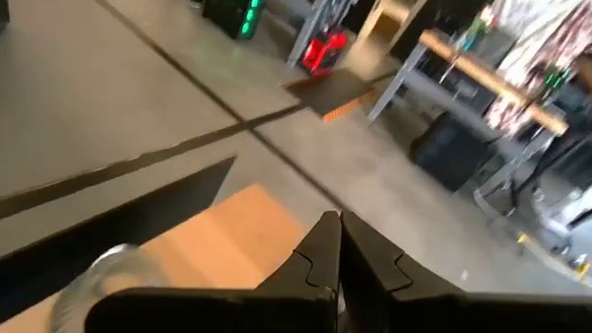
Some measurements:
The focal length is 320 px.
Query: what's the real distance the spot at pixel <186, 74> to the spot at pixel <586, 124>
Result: About 3.16 m.
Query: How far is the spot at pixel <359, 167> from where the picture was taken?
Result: About 2.32 m.
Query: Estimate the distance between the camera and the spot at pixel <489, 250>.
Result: About 2.28 m.
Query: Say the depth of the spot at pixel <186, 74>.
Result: About 2.23 m.
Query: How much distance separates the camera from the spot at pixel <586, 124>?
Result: About 2.55 m.
